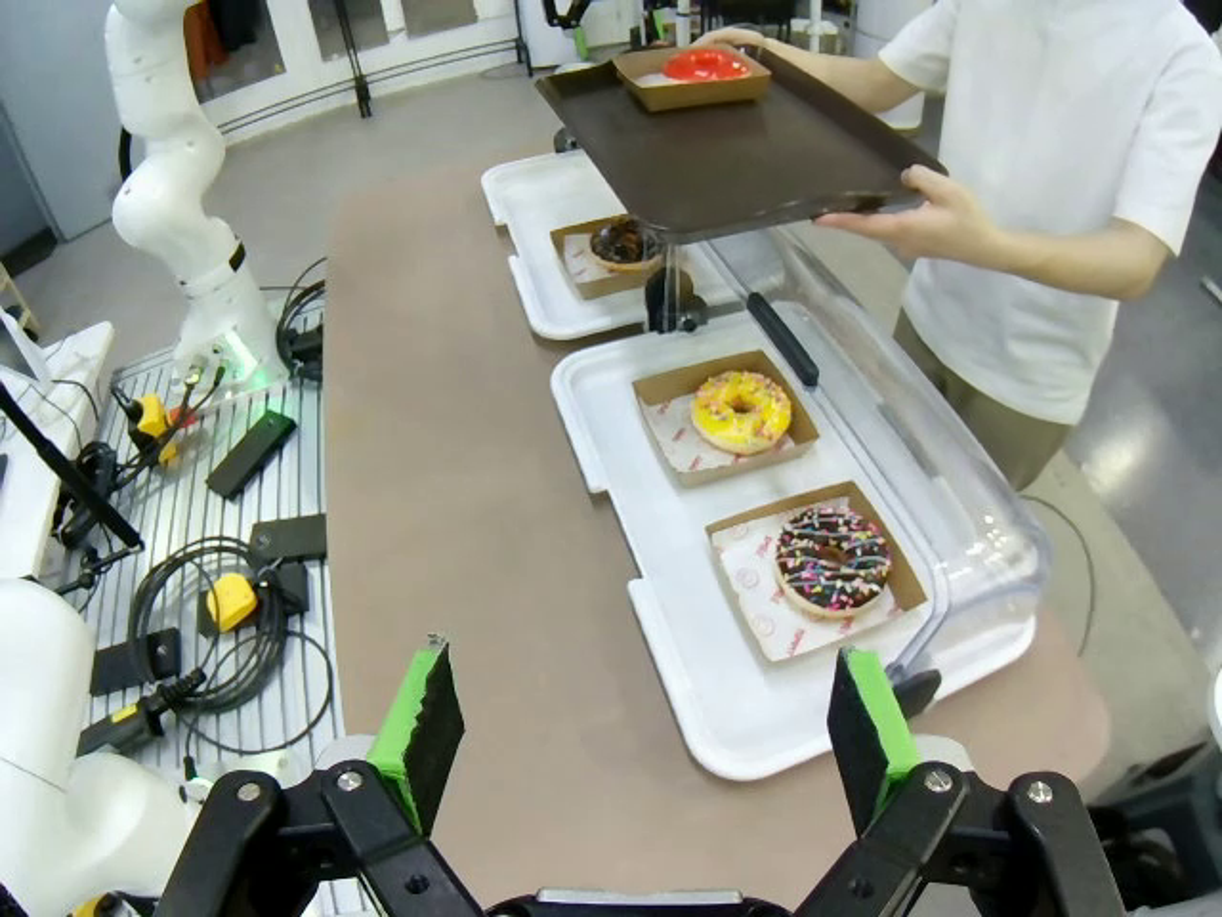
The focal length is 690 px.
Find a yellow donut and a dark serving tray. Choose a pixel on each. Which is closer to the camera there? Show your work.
Yellow donut: pixel (739, 409), depth ≈ 65.4 cm
Dark serving tray: pixel (715, 170), depth ≈ 56.2 cm
Depths: 56.2 < 65.4
Closer to the camera: dark serving tray
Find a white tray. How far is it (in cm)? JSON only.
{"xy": [749, 711], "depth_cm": 48.7}
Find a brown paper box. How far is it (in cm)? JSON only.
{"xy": [676, 383], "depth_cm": 68.5}
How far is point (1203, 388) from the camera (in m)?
1.822
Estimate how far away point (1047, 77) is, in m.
0.519
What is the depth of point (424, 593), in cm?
58.3
